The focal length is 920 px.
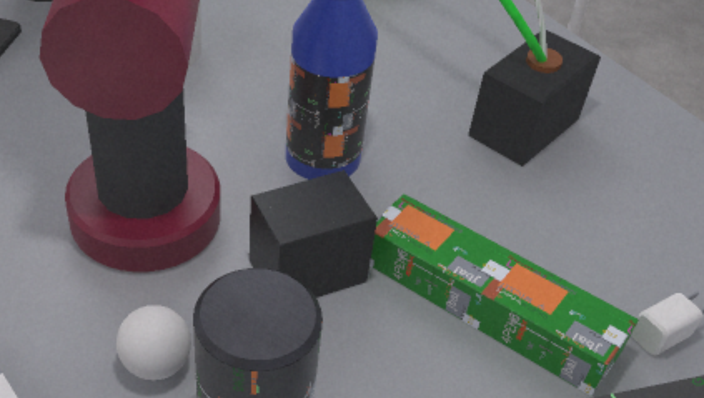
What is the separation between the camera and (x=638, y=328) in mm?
663

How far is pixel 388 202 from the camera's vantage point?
0.75 meters

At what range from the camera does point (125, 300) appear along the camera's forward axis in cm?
65.0

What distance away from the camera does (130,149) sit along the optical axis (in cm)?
61.4

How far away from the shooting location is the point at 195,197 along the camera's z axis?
68.3 centimetres

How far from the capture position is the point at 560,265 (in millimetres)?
717

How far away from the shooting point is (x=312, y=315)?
1.702 ft

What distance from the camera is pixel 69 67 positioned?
1.797ft

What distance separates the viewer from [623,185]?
0.79 meters
